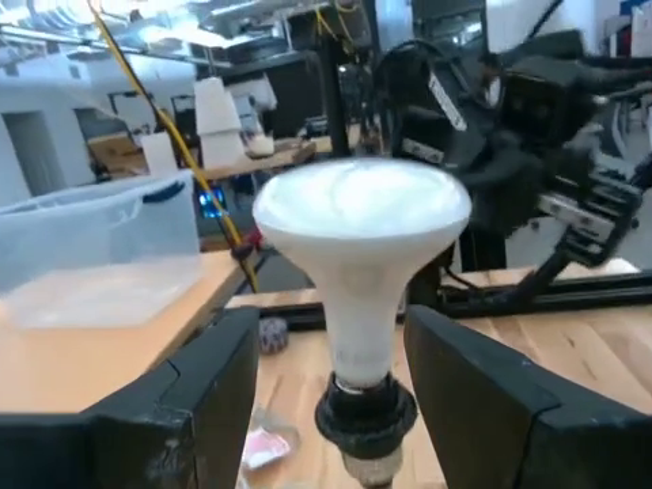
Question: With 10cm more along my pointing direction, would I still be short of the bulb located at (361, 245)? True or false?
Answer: false

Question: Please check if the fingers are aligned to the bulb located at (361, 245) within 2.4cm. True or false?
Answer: true

